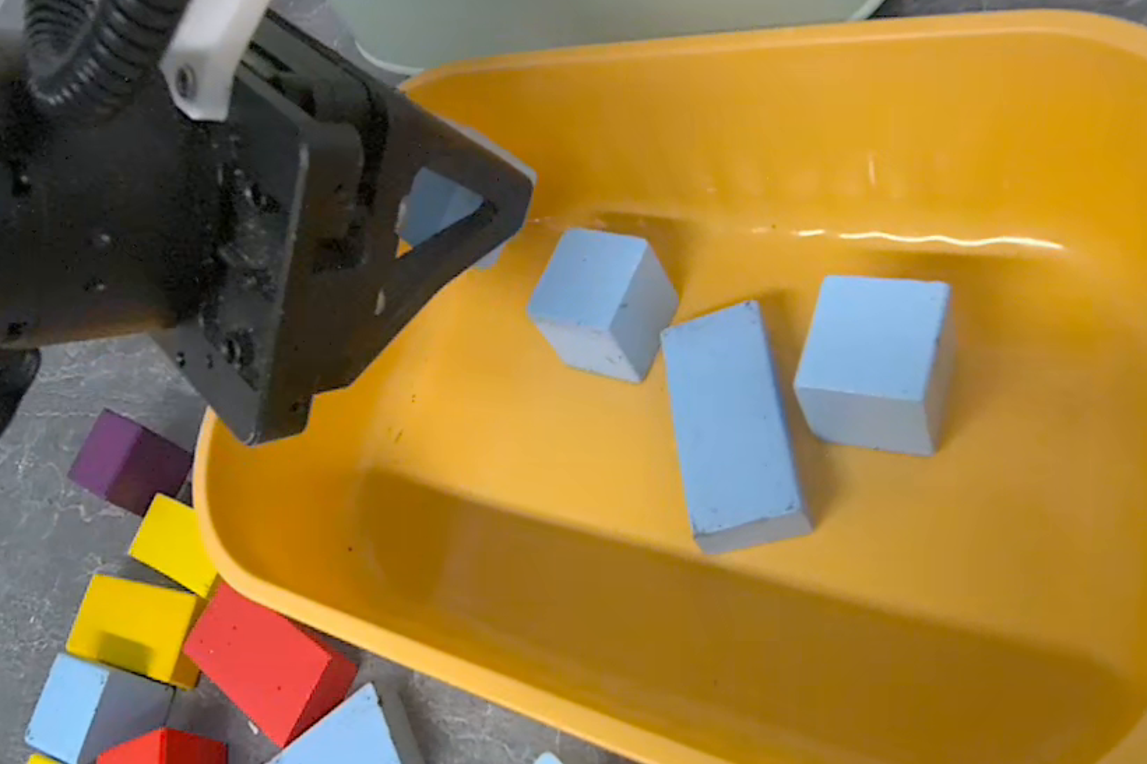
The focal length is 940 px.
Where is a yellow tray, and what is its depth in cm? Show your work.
Pixel: (935, 676)
Edges: (631, 756), (924, 20)
Size in pixels = sqrt((924 - 631)**2 + (756 - 20)**2) = 792 px
Actual size ~ 16.4 cm
Depth = focal length * actual size / size in pixels = 940 * 16.4 / 792 = 19.5 cm
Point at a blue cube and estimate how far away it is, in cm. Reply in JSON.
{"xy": [869, 380], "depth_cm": 22.0}
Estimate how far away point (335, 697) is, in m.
0.294
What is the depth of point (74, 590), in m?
0.384
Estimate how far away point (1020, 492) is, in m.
0.221
